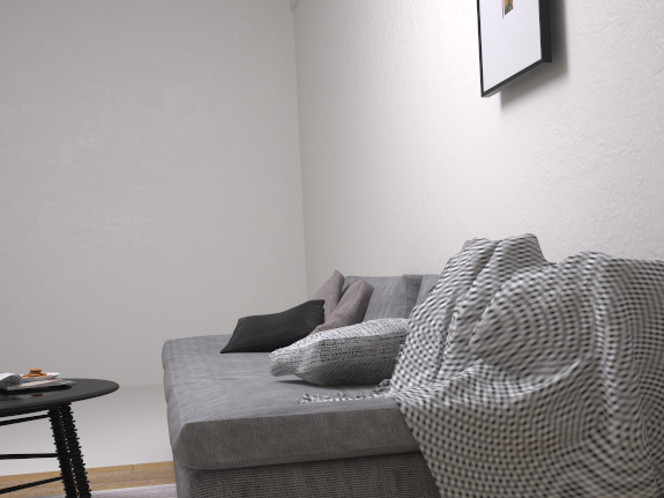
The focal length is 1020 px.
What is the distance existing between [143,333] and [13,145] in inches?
67.7

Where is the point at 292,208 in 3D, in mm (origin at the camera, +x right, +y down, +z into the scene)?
(-312, -323, 8269)

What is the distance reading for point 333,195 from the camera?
6.87 meters

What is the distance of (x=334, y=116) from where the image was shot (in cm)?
671

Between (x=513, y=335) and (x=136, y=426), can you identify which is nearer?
(x=513, y=335)

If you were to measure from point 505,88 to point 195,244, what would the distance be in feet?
16.7

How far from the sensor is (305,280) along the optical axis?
8266 millimetres

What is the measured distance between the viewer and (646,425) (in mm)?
2082

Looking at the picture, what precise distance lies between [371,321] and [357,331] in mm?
89

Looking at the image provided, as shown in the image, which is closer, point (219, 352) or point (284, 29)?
point (219, 352)

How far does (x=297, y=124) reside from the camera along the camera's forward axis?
27.2ft

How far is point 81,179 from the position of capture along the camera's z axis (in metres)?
8.01

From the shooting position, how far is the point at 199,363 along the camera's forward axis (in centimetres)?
393

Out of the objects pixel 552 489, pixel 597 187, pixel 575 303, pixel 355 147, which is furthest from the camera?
pixel 355 147

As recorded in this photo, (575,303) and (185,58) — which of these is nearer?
(575,303)

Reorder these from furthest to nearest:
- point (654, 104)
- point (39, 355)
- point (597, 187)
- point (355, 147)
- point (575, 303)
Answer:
point (39, 355) > point (355, 147) > point (597, 187) > point (654, 104) > point (575, 303)

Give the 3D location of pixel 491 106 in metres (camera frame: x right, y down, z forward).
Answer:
(0.57, -0.50, 3.62)

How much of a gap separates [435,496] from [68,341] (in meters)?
6.33

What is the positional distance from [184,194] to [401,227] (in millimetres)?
3470

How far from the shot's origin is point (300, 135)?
8.21 m

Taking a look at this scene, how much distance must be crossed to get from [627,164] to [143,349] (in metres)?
5.97

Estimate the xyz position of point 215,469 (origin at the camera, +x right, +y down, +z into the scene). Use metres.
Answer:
(-0.22, 0.42, 1.96)

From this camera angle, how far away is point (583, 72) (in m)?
2.83
